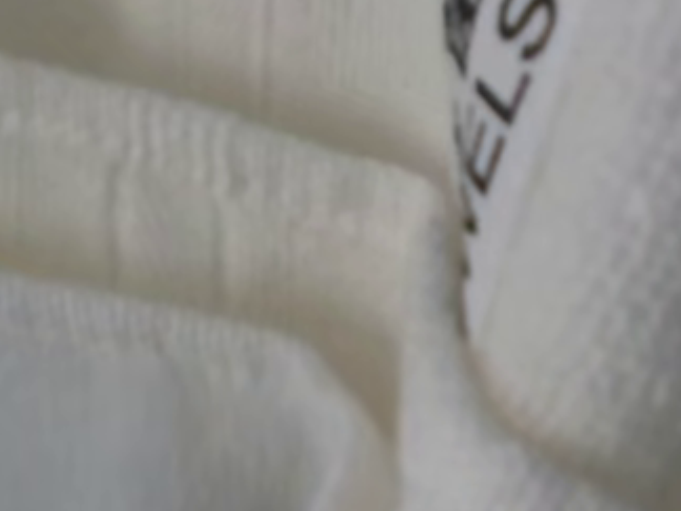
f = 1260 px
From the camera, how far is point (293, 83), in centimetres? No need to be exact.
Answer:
It's about 16cm away.
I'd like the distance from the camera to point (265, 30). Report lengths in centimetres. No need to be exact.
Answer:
I'd say 16cm.
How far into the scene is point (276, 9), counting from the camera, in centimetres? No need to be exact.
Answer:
I'd estimate 15cm.
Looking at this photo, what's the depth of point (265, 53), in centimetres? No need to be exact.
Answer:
16cm, roughly.
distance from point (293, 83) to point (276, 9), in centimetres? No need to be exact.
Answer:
Around 1cm, point to point.
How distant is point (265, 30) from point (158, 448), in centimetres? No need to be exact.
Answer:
approx 5cm
